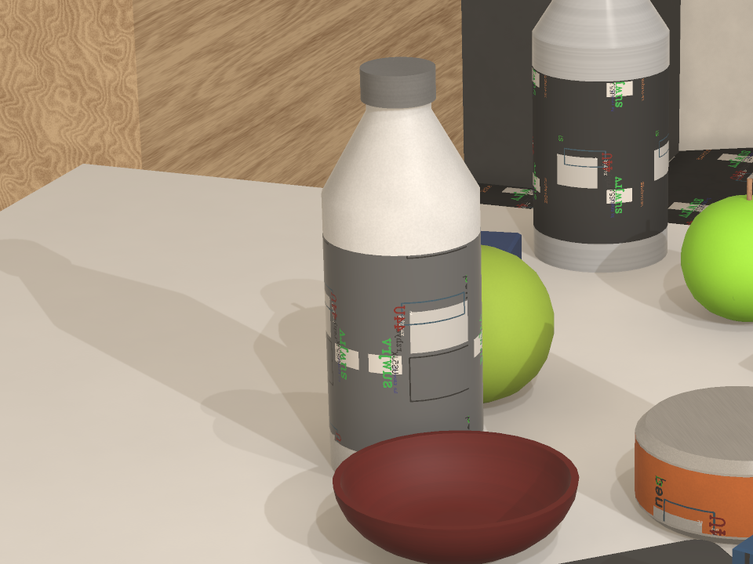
Need the farther of point [195, 358] and the bottle at [401, 269] from the camera.
A: the bottle at [401, 269]
B: point [195, 358]
B
What distance is there between point [470, 504] and the bottle at [401, 269]?
A: 17 centimeters
B: 10 centimeters
B
Point [128, 4] or point [471, 376], which one's closer?
A: point [128, 4]
B: point [471, 376]
B
